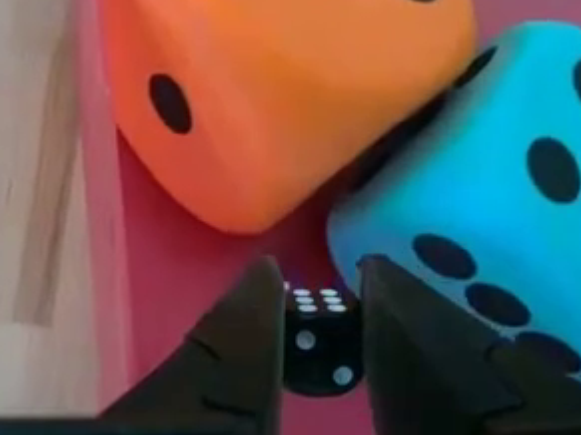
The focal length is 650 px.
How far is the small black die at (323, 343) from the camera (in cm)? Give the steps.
Physical size ≈ 1.7 cm
Edges: (323, 288), (323, 396)
Apparent size = 396 - 288 = 108 px
Distance from the camera = focal length × physical size / apparent size = 650 × 1.7 / 108 = 10.2 cm
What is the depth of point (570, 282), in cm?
15.2
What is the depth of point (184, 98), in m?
0.160
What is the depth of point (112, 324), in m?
0.176
